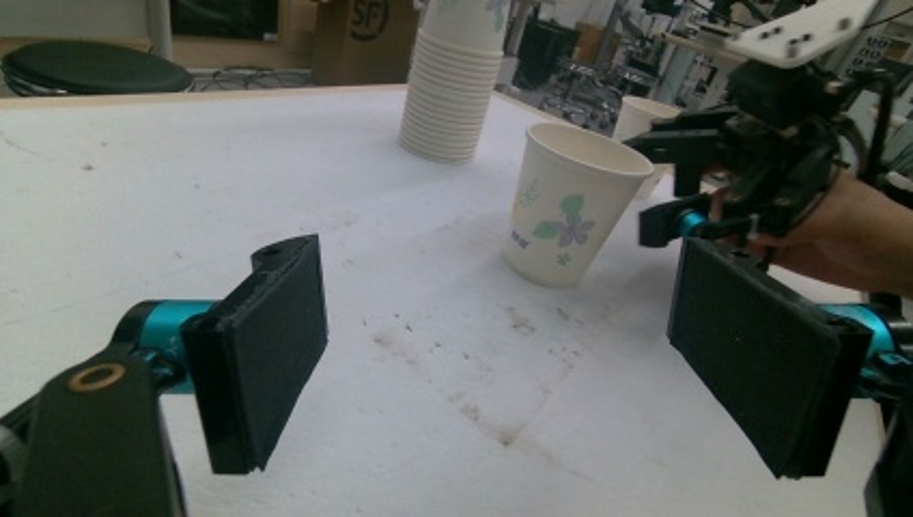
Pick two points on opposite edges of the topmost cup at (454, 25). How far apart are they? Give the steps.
True size ≈ 6.4 cm
Edge pixels: (423, 25), (504, 25)
Size in pixels = 504 - 423 = 81 px
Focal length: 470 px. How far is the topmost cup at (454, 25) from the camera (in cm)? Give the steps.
Depth = focal length · true size / size in pixels = 470 · 6.4 / 81 = 37.1 cm
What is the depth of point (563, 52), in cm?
350.5
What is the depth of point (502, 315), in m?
0.248
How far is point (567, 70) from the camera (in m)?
3.585
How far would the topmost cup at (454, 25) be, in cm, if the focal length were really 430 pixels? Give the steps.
Depth = focal length · true size / size in pixels = 430 · 6.4 / 81 = 34.0 cm
